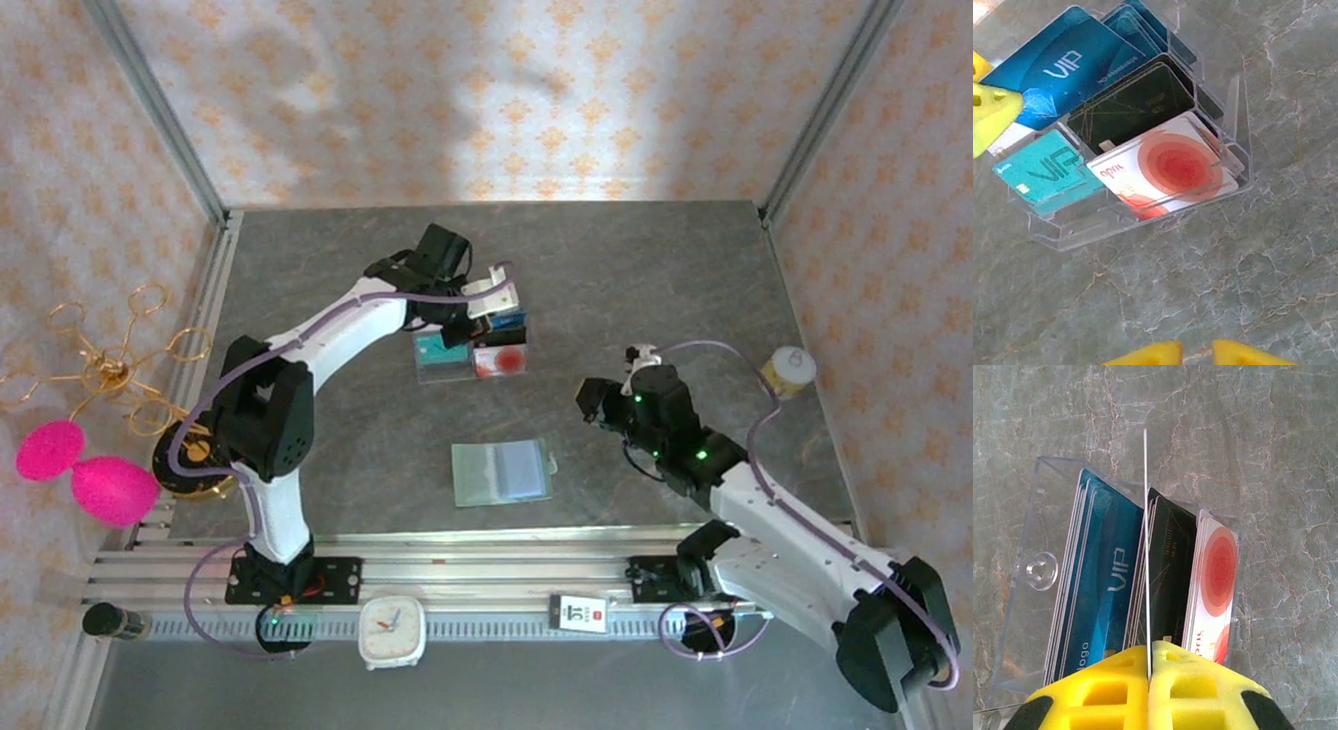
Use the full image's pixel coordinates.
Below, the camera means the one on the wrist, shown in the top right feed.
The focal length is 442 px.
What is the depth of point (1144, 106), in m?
0.26
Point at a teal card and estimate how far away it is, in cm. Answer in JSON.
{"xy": [1048, 178], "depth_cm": 33.1}
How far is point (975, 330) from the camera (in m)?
0.43
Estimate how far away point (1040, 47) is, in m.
0.22
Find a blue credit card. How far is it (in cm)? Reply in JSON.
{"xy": [1052, 77], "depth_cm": 23.1}
